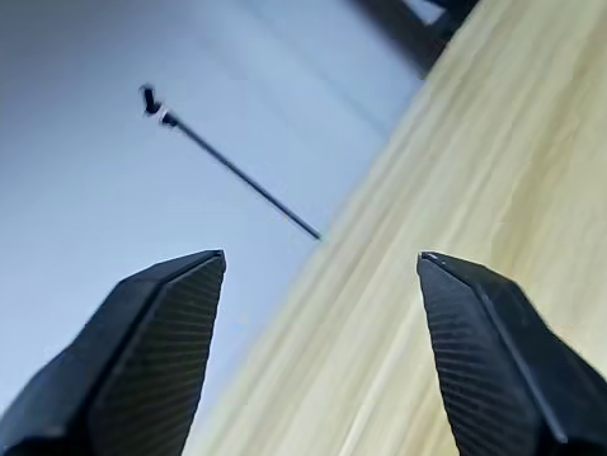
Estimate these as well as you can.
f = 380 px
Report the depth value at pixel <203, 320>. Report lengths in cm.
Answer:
9.0 cm
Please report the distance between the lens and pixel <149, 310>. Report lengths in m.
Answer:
0.065 m
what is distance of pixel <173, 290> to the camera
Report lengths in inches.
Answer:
2.9 in
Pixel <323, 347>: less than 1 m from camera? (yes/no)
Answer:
yes
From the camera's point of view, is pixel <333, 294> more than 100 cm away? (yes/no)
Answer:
no
